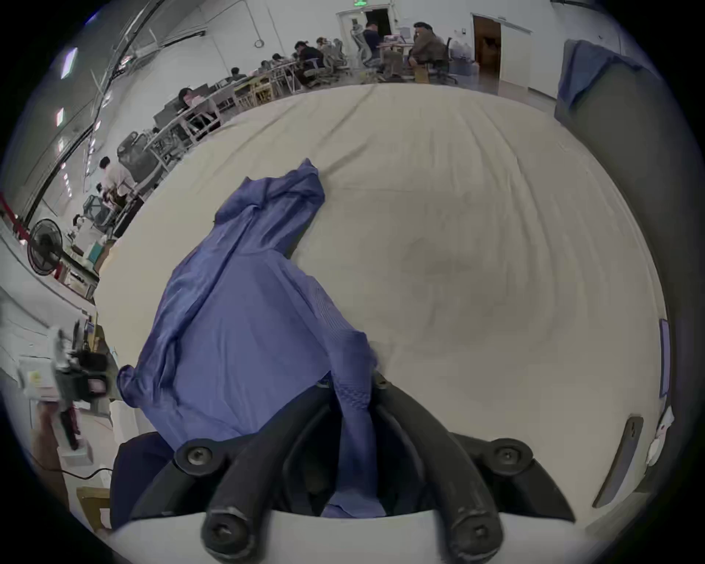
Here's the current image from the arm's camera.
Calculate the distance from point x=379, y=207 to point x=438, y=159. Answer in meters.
roughly 0.174m
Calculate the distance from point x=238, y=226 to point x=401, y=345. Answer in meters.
roughly 0.316m
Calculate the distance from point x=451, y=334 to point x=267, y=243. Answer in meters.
roughly 0.267m
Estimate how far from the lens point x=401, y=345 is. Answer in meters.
Around 0.200m.
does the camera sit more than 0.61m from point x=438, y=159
No
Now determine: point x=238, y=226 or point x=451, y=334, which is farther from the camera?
Point x=238, y=226 is more distant.
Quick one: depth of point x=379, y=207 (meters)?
Roughly 0.288m from the viewpoint.
